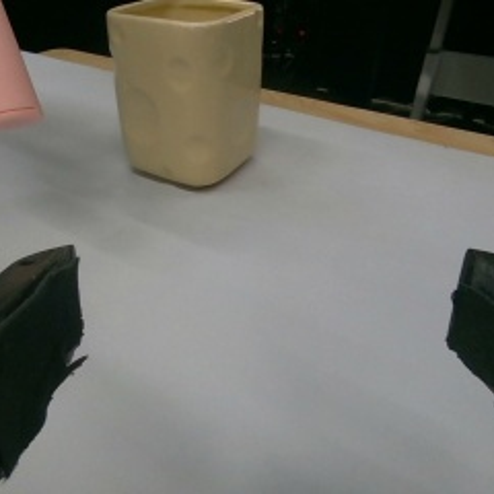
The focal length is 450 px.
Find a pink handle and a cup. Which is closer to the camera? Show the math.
Pink handle: at (7, 103), depth ≈ 21.7 cm
Cup: at (186, 42), depth ≈ 25.4 cm
Comparison: 21.7 < 25.4
Answer: pink handle
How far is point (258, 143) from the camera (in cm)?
38.1
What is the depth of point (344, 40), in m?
1.688
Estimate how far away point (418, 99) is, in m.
1.559
